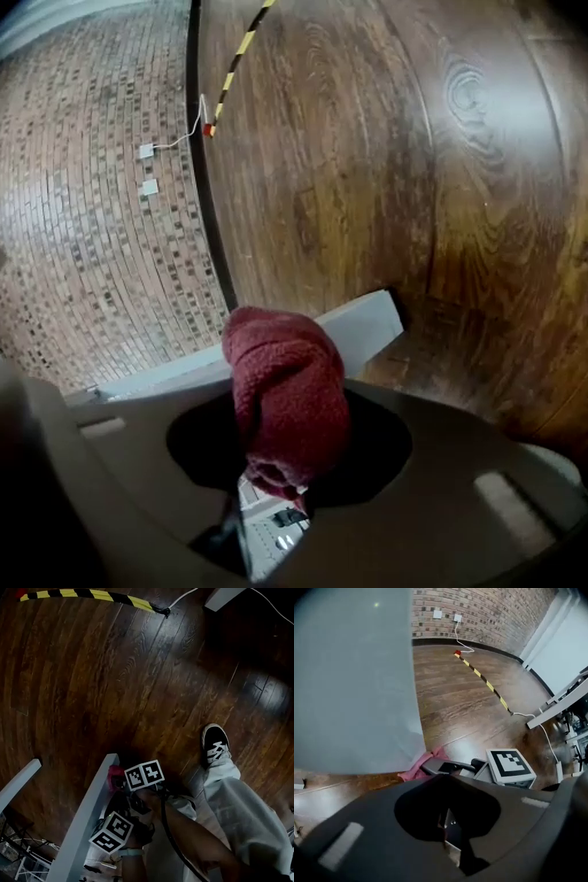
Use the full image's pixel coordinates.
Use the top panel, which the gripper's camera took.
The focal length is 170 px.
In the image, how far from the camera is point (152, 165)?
0.760 meters

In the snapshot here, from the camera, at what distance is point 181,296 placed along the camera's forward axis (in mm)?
1109

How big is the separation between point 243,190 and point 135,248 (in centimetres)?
92.9

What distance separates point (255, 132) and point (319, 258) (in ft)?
1.170

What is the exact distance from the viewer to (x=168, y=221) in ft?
3.051

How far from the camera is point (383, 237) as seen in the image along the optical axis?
0.176m

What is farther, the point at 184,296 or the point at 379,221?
the point at 184,296

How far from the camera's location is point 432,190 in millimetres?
116

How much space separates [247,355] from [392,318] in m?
0.159

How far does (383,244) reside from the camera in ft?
0.587

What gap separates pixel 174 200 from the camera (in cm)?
90.7

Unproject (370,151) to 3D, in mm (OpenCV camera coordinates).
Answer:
(83, -155, 147)

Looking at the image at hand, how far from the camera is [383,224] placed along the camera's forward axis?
0.170 m

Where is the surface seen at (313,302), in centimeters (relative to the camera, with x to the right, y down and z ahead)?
(4.0, 1.8, 36.2)

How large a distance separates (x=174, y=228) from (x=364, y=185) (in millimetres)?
1211

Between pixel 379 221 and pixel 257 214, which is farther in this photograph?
pixel 257 214

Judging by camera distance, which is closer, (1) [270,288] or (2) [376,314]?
(2) [376,314]
